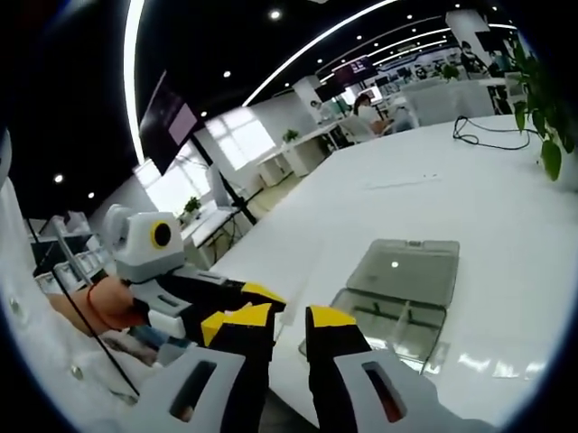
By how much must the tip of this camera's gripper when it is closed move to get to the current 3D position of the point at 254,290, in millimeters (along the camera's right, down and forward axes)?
(-37, 4, 43)

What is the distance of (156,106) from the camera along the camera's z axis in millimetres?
665

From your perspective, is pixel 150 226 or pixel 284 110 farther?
pixel 284 110

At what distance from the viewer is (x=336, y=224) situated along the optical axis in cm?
50.9

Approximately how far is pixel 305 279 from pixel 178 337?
318 mm

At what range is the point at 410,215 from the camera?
362 millimetres

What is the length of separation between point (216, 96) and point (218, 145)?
1.413 meters

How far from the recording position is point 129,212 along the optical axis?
142 millimetres

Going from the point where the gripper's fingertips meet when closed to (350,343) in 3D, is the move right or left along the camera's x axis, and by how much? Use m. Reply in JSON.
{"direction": "right", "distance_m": 0.021}

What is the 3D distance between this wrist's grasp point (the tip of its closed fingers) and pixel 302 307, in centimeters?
23.4

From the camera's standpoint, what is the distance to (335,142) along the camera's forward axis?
3.787 m

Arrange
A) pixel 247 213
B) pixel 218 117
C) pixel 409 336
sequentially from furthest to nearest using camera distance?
1. pixel 218 117
2. pixel 247 213
3. pixel 409 336

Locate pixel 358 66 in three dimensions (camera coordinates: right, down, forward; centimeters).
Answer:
(92.5, -209.1, 182.7)

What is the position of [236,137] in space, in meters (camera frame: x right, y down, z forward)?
(-1.549, -2.416, 5.024)

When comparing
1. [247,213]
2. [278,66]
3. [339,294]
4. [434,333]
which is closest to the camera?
[434,333]

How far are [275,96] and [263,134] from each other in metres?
1.624

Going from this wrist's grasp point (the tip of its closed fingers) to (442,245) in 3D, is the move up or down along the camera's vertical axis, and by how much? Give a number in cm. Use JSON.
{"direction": "up", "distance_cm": 2.3}

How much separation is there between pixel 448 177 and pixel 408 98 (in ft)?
4.674

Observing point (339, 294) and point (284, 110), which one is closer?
point (339, 294)

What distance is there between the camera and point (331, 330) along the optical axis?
7.7 centimetres

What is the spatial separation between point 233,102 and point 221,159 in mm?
1892

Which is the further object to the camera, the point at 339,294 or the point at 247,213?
the point at 247,213

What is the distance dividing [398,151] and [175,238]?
0.826 m

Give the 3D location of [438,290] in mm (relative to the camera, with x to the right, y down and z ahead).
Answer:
(193, 90, 180)

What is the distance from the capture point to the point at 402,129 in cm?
183.2

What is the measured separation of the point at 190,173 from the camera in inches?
173.43

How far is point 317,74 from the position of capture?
193.30 inches
